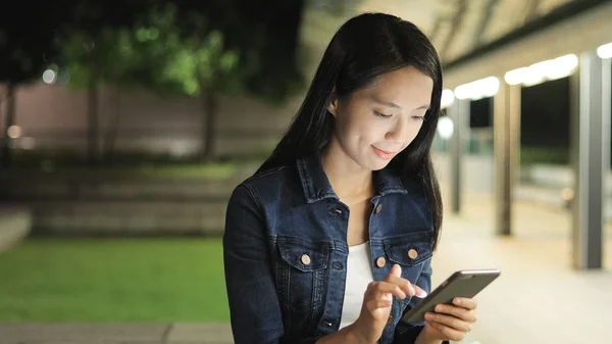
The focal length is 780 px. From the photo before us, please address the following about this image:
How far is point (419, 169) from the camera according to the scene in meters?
2.17

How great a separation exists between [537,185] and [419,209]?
58.0 ft

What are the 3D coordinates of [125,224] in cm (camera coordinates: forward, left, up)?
(1277, 294, -85)

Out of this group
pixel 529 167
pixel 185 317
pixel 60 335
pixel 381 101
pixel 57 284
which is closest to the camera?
pixel 381 101

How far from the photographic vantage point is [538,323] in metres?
6.43

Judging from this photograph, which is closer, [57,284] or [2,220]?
[57,284]

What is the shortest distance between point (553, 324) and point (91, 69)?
15609mm

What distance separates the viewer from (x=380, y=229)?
2.02 meters

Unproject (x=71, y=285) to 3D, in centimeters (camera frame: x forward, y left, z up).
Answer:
(859, 257, -124)

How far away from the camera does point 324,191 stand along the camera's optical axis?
6.52 feet

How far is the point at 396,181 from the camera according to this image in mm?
2096

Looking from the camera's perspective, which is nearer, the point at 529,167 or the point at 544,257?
the point at 544,257

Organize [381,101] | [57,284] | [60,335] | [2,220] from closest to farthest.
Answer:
1. [381,101]
2. [60,335]
3. [57,284]
4. [2,220]

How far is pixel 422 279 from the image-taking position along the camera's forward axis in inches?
85.0

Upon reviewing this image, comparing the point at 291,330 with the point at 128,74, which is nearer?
the point at 291,330

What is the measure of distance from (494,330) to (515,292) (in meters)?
1.80

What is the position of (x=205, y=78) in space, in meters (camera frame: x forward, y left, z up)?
(21.66, 2.78, 2.60)

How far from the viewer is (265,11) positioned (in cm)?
2336

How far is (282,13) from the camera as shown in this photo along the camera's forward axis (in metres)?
23.8

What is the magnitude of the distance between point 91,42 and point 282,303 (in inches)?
734

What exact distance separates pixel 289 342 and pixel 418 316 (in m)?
0.35

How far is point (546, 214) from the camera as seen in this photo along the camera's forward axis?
1469cm

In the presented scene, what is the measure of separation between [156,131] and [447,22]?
739 inches
